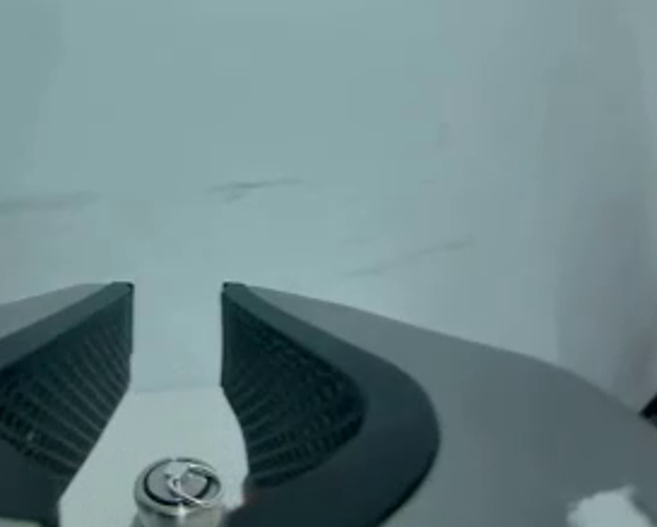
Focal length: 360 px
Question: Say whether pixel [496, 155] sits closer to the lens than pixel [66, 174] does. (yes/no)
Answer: no

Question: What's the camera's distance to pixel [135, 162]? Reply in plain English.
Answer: Pixel [135, 162] lies at roughly 42.1 cm from the camera.

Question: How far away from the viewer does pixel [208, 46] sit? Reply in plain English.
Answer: The depth of pixel [208, 46] is 42.5 cm.

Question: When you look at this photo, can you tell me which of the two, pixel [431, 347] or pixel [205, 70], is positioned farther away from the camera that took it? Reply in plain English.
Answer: Between pixel [431, 347] and pixel [205, 70], the greater distance from the camera belongs to pixel [205, 70].

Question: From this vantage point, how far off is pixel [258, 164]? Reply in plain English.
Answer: The distance between the lens and pixel [258, 164] is 49.3 cm.

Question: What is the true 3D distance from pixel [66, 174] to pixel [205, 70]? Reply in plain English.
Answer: The distance separating pixel [66, 174] and pixel [205, 70] is roughly 24.7 cm.

